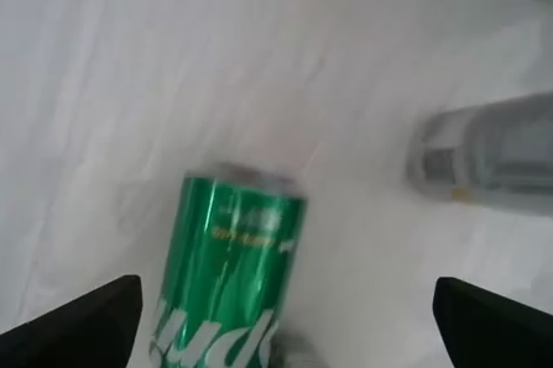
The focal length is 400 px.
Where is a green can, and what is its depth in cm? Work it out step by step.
Position in the image: (228, 290)
Edge pixels: (163, 279), (279, 303)
Apparent span = sqrt((279 - 163)^2 + (303 - 279)^2) = 118 px
Actual span: about 5.7 cm
Distance = focal length * actual span / apparent span = 400 * 5.7 / 118 = 19.3 cm
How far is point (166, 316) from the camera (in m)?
0.19
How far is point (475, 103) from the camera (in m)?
0.25
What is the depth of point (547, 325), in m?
0.07
